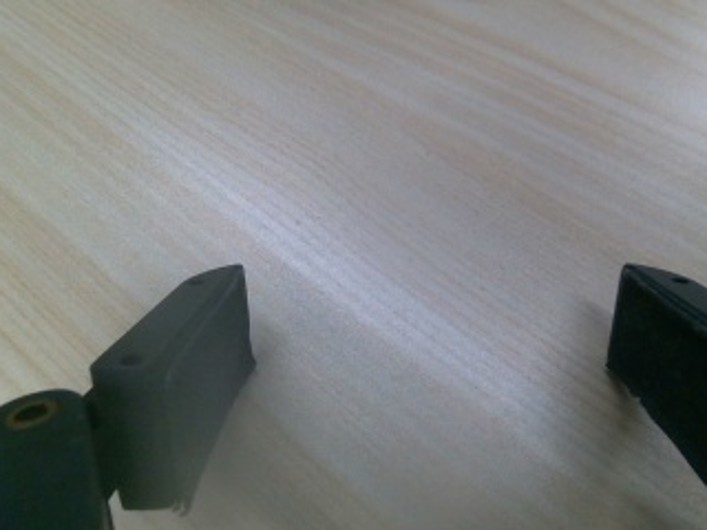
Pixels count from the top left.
Input: how far away is point 674,69 from the camera in this shot
Measure in inches.
Output: 5.1
Input: Is it point 606,25 or point 462,385 that's closer to the camera?
Output: point 462,385
Input: Find the distance between point 5,400 and the camera. Measure in inches.
Output: 4.3
